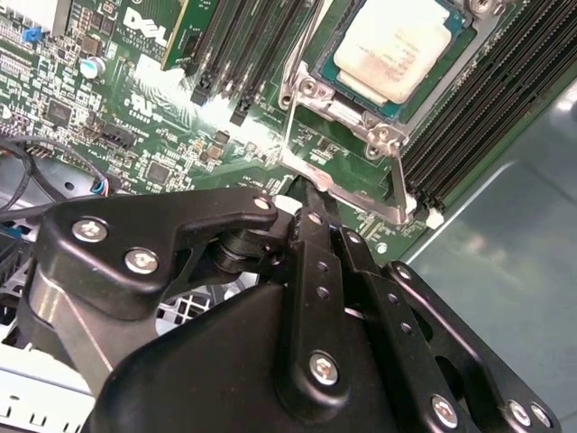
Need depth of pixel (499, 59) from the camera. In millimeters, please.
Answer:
171 millimeters
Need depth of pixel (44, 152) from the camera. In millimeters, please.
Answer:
200 millimeters
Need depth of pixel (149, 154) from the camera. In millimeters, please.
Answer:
202 millimeters
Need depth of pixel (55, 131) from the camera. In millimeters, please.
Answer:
194 millimeters
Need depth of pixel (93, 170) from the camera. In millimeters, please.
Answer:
191 millimeters
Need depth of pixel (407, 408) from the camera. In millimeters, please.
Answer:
65 millimeters
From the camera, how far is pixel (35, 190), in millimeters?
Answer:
212 millimeters
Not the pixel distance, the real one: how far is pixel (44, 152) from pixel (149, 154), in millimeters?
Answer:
59 millimeters
